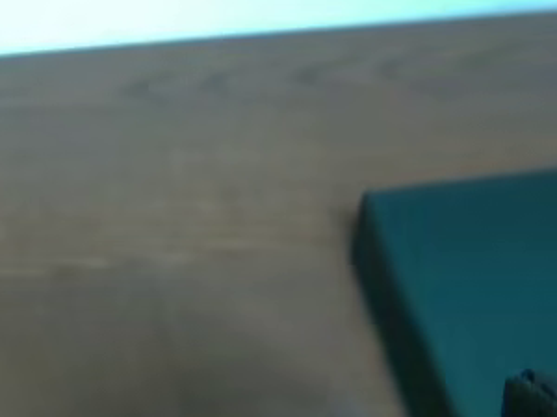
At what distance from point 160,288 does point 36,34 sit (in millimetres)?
404

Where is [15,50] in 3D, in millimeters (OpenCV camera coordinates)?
(-325, -195, 708)

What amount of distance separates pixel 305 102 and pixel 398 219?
0.262 m

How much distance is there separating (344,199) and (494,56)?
311mm

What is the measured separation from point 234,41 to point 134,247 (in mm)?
337

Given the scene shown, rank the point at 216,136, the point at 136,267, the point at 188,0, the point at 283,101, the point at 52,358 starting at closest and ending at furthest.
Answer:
1. the point at 52,358
2. the point at 136,267
3. the point at 216,136
4. the point at 283,101
5. the point at 188,0

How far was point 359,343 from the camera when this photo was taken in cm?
45.7

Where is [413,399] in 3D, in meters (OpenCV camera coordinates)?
(0.084, 0.121, 0.398)

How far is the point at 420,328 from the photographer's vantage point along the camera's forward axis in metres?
0.372

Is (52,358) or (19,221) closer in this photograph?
(52,358)

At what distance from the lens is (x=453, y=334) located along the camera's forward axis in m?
0.370

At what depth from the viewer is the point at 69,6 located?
68.1cm

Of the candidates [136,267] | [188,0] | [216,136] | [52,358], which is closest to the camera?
[52,358]

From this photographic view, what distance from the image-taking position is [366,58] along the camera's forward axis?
2.353 feet

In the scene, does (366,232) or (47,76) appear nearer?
(366,232)

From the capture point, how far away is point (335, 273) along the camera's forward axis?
498 mm

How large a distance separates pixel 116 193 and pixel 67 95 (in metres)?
0.173

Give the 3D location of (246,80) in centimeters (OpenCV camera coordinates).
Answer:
(-3.8, -14.6, 68.0)

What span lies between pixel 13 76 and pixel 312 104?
13.71 inches

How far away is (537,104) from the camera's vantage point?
667 millimetres

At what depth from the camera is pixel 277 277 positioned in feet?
1.621

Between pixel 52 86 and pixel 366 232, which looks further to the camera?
pixel 52 86

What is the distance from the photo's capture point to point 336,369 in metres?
0.440
